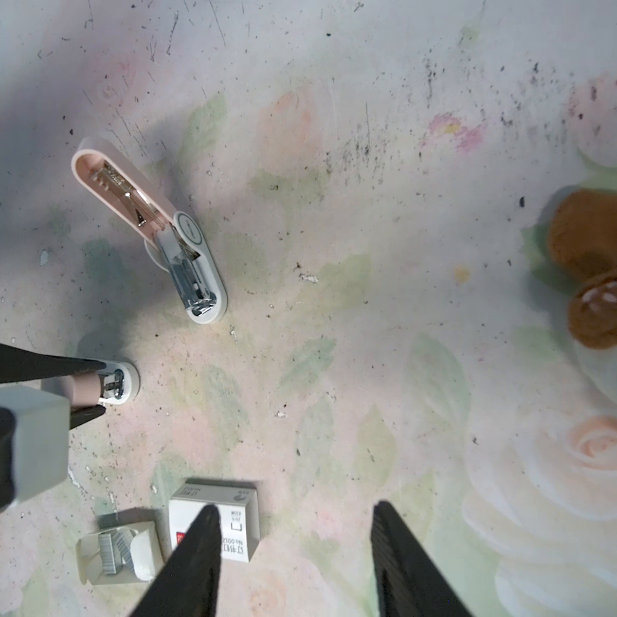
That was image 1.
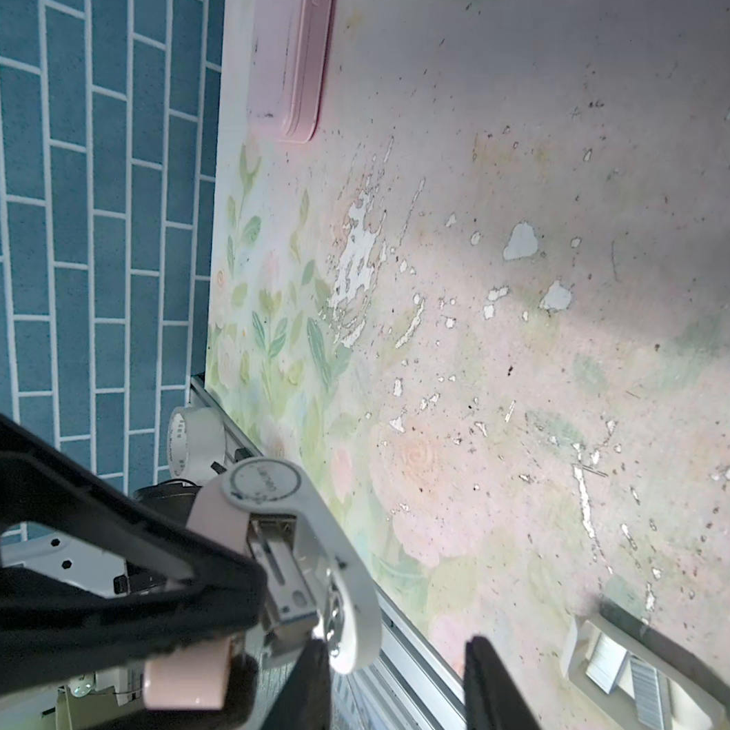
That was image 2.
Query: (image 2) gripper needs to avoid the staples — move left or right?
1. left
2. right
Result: 1
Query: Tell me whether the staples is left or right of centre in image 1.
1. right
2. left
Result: 2
